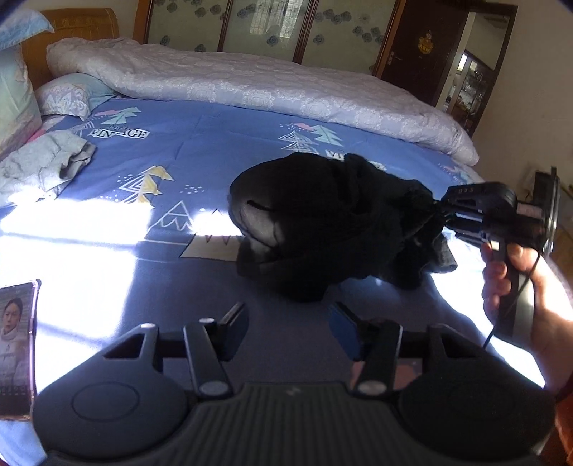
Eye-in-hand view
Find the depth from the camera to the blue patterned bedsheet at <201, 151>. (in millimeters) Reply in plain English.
Looking through the camera, the blue patterned bedsheet at <201, 151> is about 480 millimeters away.
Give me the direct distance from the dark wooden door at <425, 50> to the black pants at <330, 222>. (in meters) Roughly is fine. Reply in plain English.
Taking depth into account, the dark wooden door at <425, 50> and the black pants at <330, 222> are 2.79 meters apart.
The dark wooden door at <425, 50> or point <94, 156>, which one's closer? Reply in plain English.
Measured from the camera, the closer of point <94, 156> and the dark wooden door at <425, 50> is point <94, 156>.
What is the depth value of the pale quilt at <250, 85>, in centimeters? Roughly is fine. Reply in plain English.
The pale quilt at <250, 85> lies at roughly 75 centimeters from the camera.
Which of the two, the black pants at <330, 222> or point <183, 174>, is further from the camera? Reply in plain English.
Of the two, the black pants at <330, 222> and point <183, 174>, the farther is point <183, 174>.
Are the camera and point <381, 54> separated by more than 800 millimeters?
yes
